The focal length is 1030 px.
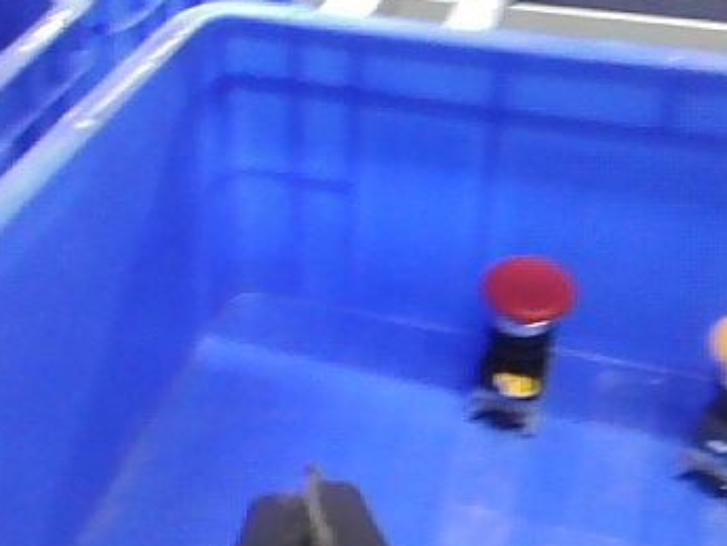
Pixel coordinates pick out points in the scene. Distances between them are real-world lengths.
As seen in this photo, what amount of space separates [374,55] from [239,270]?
139 mm

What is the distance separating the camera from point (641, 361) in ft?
1.594

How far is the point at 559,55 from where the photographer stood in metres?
0.412

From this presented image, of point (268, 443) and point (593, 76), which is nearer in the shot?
point (593, 76)

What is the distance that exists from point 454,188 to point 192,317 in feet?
0.454

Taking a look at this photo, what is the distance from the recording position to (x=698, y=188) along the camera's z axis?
0.428 m

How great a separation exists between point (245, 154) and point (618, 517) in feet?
0.747

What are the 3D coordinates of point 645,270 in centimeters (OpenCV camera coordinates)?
(12.2, -0.1, 45.7)

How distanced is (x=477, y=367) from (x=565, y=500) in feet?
0.270

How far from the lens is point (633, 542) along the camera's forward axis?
16.24 inches

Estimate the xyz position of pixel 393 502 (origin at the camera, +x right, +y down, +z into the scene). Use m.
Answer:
(0.012, 0.094, 0.422)

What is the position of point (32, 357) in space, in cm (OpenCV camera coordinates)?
(-11.3, 2.9, 34.8)

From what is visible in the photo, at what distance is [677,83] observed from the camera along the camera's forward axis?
40.6 cm

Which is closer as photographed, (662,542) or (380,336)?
(662,542)

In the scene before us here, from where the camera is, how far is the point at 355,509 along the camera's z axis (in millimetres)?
106

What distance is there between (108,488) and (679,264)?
25.9 centimetres

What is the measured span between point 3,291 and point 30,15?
0.192 meters

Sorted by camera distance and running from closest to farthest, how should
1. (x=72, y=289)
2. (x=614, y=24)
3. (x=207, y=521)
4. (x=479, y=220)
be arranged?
(x=72, y=289), (x=207, y=521), (x=479, y=220), (x=614, y=24)

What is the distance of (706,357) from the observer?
1.559ft

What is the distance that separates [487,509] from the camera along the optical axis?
422mm

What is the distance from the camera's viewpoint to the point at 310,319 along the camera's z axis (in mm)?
514

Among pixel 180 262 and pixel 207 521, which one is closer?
pixel 207 521

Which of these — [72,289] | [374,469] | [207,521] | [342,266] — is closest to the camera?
[72,289]
